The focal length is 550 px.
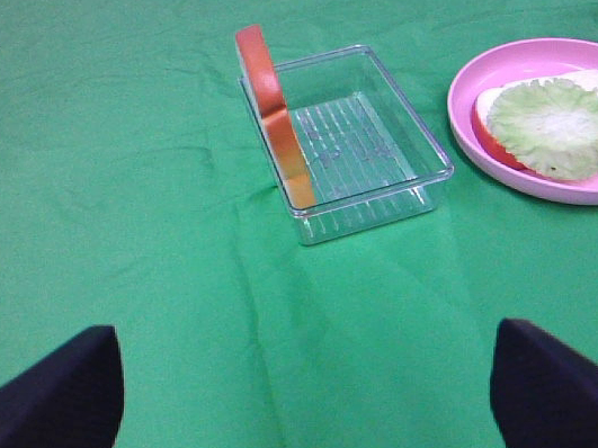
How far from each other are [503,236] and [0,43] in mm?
630

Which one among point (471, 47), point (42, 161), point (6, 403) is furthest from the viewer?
point (471, 47)

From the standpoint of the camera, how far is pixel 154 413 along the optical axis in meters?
0.37

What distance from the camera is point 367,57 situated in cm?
53.6

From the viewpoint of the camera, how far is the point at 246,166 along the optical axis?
51.6cm

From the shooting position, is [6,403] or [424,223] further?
[424,223]

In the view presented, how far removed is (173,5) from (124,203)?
13.63 inches

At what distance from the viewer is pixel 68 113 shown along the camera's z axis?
58.9 centimetres

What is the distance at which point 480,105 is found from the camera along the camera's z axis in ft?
1.69

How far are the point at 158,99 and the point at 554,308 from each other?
1.412 ft

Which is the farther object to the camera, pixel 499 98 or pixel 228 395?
pixel 499 98

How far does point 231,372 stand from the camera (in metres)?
0.39

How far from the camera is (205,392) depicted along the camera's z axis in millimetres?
378

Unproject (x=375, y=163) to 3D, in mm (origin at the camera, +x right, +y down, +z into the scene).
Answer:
(70, -55, 503)

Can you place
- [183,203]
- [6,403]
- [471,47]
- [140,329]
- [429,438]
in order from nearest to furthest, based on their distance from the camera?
[6,403], [429,438], [140,329], [183,203], [471,47]

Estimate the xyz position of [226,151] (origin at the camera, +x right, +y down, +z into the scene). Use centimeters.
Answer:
(-6.9, -7.0, 53.2)

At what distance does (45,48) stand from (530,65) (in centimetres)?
55.1

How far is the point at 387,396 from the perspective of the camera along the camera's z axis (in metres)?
0.37

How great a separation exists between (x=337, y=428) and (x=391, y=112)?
296 mm

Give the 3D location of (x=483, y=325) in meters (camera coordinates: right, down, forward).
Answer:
(0.130, 0.072, 0.393)

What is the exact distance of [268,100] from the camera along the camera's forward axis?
0.39 m

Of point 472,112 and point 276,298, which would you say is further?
point 472,112

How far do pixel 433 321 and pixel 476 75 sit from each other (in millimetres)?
270
